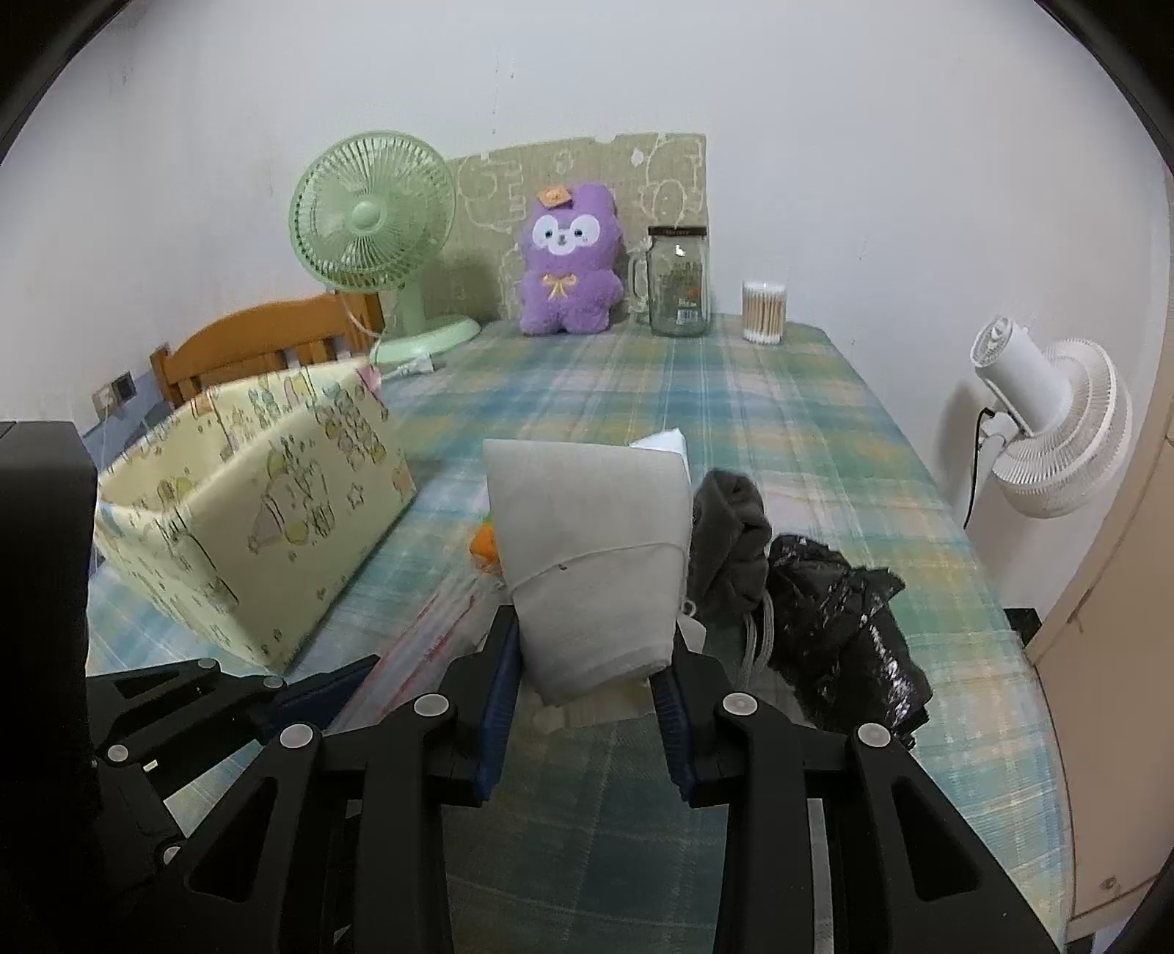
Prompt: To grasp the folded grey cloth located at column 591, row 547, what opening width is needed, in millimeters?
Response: 48 mm

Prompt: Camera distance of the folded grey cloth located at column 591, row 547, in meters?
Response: 0.111 m

